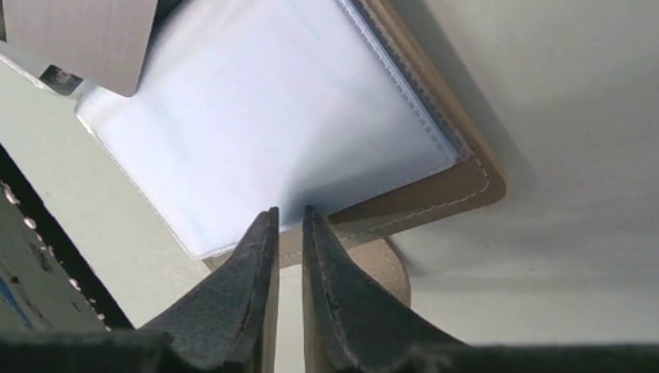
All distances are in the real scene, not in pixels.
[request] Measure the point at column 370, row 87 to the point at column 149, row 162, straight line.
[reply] 76 mm
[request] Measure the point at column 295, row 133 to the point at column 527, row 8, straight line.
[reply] 57 mm
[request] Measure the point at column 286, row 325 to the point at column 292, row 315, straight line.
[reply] 7 mm
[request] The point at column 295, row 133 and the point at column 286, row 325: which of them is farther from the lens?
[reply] the point at column 286, row 325
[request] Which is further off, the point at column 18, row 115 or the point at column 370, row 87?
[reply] the point at column 18, row 115
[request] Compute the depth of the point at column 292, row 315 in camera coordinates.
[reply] 197 mm
